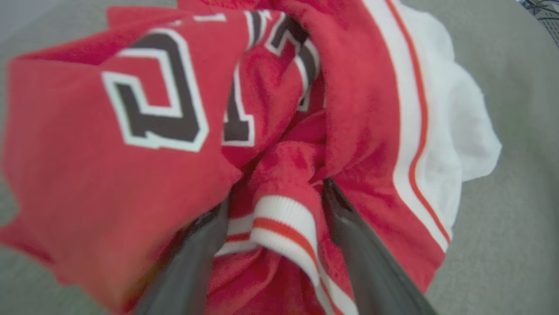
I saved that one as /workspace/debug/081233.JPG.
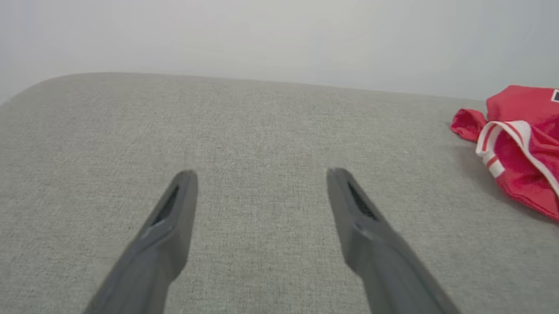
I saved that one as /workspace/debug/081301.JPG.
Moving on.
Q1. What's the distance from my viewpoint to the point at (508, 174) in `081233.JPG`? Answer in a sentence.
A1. In camera coordinates, the point at (508, 174) in `081233.JPG` has a depth of 17.1 cm.

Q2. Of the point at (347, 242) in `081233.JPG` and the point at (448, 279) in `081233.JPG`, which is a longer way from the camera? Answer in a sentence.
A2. Ranking the point at (347, 242) in `081233.JPG` and the point at (448, 279) in `081233.JPG` by depth, the farther comes out as the point at (448, 279) in `081233.JPG`.

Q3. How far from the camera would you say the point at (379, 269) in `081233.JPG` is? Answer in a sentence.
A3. The estimated depth of the point at (379, 269) in `081233.JPG` from the camera is 6.1 cm.

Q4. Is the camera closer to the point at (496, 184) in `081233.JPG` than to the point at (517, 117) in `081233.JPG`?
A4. Yes.

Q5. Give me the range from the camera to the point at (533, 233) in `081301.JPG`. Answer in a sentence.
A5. The point at (533, 233) in `081301.JPG` is at a depth of 25.5 cm.

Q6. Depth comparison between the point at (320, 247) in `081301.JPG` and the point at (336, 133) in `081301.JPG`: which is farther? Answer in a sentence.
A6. Depth comparison of the point at (320, 247) in `081301.JPG` and the point at (336, 133) in `081301.JPG`: the farther is the point at (336, 133) in `081301.JPG`.

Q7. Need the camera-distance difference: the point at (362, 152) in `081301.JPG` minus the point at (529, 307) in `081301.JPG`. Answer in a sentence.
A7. Depth-wise, the point at (362, 152) in `081301.JPG` exceeds the point at (529, 307) in `081301.JPG` by 10.0 cm.

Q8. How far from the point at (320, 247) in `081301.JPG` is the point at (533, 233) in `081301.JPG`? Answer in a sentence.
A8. Taking depth into account, the point at (533, 233) in `081301.JPG` and the point at (320, 247) in `081301.JPG` are 16.6 cm apart.

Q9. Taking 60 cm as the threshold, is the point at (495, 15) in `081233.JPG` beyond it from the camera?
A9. No.

